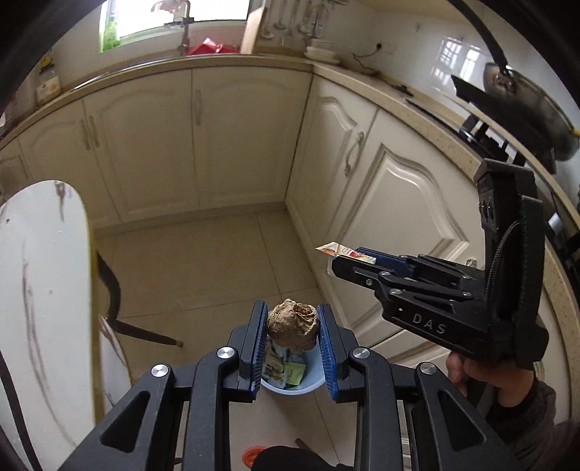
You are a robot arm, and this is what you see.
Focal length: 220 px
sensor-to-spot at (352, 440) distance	0.593 m
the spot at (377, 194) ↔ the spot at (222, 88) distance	0.623 m
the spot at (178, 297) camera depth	0.849 m
